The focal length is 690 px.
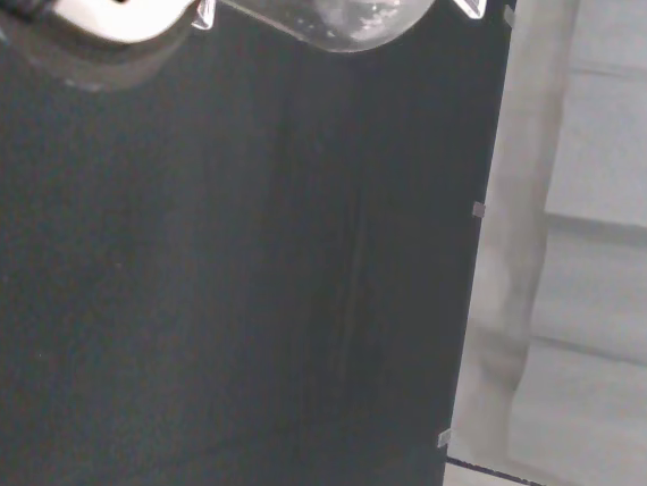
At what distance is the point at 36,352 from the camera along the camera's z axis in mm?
348

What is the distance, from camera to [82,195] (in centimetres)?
35.8

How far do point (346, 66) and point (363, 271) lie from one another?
0.602ft

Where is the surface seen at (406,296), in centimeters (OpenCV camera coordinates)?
(8.6, 5.6, 71.4)

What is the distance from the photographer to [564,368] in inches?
44.68

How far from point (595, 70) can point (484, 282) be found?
1.271 feet

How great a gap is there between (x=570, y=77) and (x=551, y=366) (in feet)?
1.550

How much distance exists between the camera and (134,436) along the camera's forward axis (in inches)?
16.30

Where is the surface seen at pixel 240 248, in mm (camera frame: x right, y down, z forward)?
(-57, 3, 471)

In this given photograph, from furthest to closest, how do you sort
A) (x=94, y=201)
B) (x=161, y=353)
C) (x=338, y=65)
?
(x=338, y=65)
(x=161, y=353)
(x=94, y=201)

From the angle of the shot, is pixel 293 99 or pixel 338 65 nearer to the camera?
pixel 293 99

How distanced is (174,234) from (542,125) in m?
0.880

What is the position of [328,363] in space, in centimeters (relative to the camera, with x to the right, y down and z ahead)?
(0.4, 10.5, 59.8)

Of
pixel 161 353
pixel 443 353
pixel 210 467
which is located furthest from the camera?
pixel 443 353

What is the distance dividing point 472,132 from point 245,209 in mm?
418

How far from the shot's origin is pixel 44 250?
34.4 centimetres

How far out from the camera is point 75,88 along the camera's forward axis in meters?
0.345

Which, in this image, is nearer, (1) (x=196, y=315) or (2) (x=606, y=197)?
(1) (x=196, y=315)

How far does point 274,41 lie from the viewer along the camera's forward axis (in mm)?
472

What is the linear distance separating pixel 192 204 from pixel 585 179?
0.852 m

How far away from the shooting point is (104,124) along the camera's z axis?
363 mm

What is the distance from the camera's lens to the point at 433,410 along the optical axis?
82.3 centimetres

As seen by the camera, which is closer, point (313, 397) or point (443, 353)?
point (313, 397)
